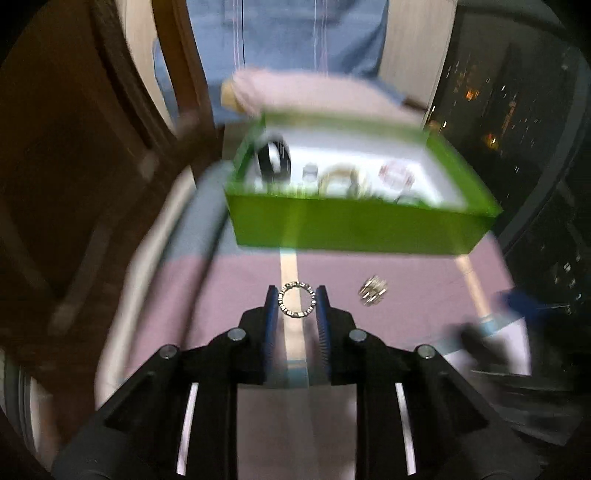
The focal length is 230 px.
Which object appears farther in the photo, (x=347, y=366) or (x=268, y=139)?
(x=268, y=139)

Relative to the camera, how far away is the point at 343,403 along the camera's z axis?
12.9 centimetres

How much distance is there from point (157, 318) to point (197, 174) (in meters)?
0.157

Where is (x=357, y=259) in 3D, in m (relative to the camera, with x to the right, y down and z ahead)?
(0.060, 0.024, 0.216)

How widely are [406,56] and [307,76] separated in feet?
2.226

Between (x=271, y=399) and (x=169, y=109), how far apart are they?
35.82 inches

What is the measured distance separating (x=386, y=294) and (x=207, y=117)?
0.269m

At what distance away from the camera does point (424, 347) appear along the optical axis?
0.065 meters

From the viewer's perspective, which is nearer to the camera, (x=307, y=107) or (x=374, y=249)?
(x=374, y=249)

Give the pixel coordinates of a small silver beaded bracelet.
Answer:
[284,309]

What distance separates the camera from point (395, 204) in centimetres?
16.7

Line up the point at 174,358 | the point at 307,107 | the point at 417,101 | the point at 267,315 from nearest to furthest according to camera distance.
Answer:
1. the point at 174,358
2. the point at 267,315
3. the point at 307,107
4. the point at 417,101

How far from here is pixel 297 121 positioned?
309 millimetres

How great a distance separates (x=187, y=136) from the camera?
18.8 centimetres

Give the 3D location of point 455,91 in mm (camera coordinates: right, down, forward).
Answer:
(767, -684, 718)

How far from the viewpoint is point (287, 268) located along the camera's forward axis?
20.5 cm

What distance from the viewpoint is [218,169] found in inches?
10.21

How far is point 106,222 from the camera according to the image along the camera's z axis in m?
0.100

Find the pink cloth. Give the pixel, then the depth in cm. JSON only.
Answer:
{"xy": [424, 281], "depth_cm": 20.0}
